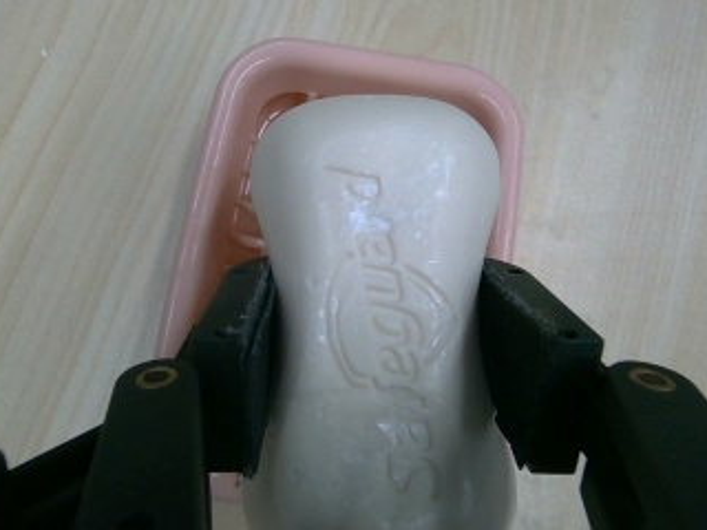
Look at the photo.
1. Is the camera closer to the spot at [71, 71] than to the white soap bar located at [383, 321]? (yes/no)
No
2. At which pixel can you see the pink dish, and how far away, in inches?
[206, 199], 4.9 inches
